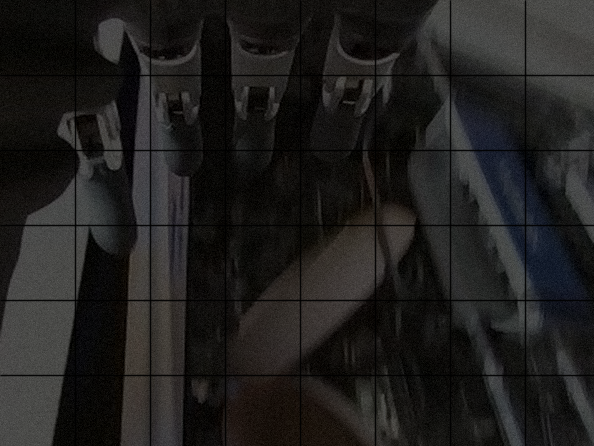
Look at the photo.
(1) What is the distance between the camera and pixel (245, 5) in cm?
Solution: That's 6.9 cm.
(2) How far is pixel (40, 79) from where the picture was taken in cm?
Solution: Roughly 5.3 cm.
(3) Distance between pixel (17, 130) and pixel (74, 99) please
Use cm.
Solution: Just about 0.7 cm.
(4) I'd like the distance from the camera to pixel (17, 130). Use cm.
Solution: Depth: 5.5 cm.
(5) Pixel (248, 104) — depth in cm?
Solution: Pixel (248, 104) sits about 16.0 cm away.
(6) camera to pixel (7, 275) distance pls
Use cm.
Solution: I'd say 6.6 cm.
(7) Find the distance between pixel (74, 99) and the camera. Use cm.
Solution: Roughly 5.7 cm.
